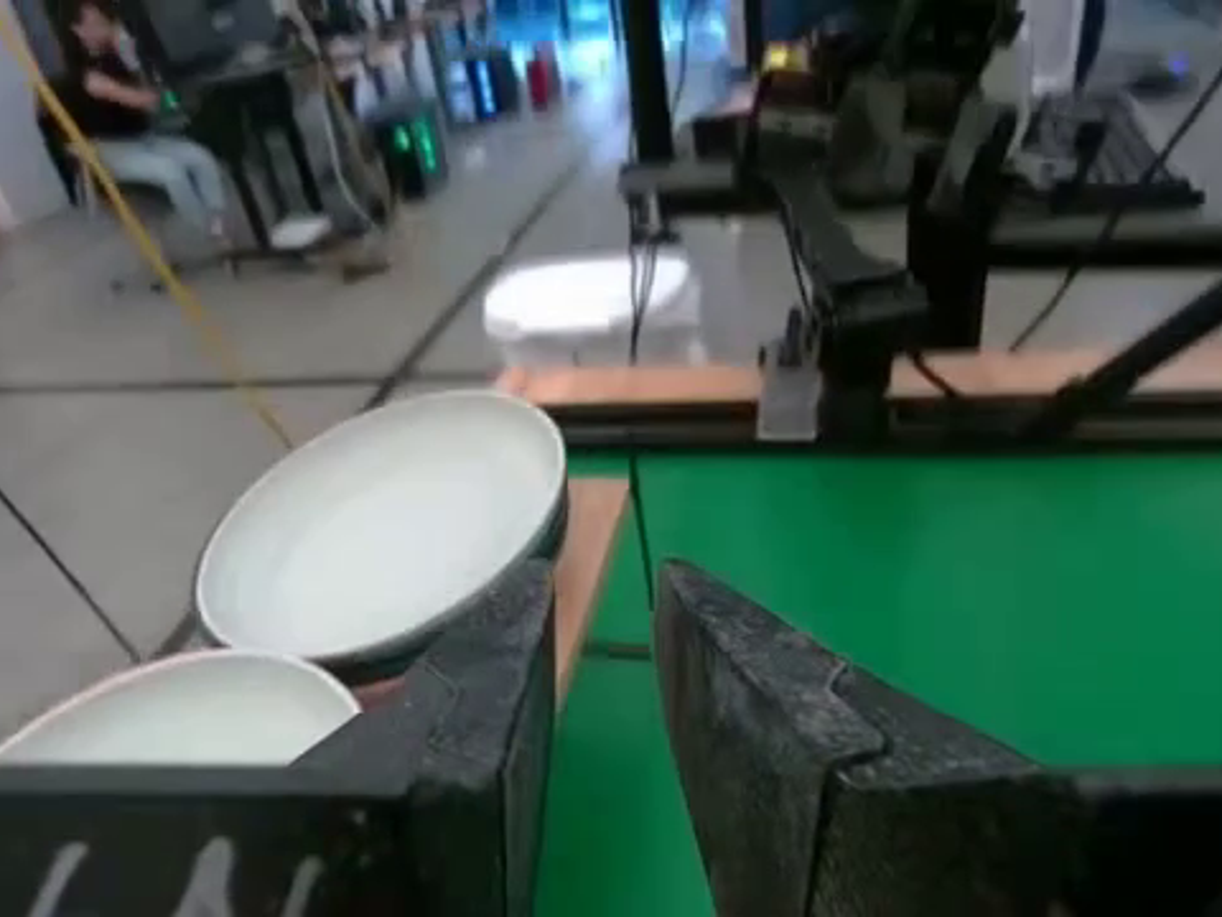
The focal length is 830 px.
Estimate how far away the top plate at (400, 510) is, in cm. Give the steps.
Physical size ≈ 18.8 cm
Opposite edges: (216, 638), (546, 418)
Apparent size = √((546 − 216)² + (638 − 418)²) = 397 px
Depth = focal length × physical size ÷ apparent size = 830 × 18.8 ÷ 397 = 39.3 cm
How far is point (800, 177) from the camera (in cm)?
89.1
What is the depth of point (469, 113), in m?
5.277
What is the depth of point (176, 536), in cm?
227.3
